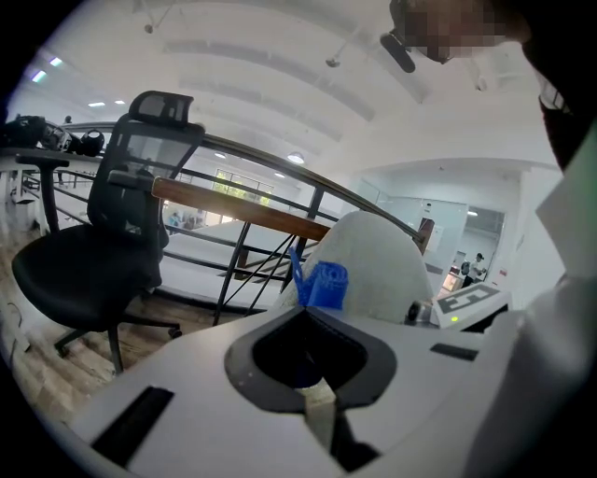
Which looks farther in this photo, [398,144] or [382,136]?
[382,136]

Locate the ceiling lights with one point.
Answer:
[296,160]

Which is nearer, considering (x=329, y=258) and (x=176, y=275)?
(x=329, y=258)

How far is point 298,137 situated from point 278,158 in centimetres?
460.0

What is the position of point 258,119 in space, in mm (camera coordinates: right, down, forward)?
(-1345, -3799, 3618)

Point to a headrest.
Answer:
(164, 104)

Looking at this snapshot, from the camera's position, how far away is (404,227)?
1.22 m

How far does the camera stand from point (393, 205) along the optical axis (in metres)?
3.85

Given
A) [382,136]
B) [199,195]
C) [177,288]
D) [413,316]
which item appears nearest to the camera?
[413,316]

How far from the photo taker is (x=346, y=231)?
0.638ft

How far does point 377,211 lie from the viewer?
106.3 cm

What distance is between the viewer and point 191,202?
159mm

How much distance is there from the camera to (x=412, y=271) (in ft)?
0.84

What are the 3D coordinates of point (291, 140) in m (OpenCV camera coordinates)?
(-0.337, -3.501, 4.421)

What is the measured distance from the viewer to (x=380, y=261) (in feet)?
0.76

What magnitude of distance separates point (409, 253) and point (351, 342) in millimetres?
292

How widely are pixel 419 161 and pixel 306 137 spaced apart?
3.76 m

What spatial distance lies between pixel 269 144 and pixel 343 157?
306.6 cm

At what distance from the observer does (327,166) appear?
4.39m
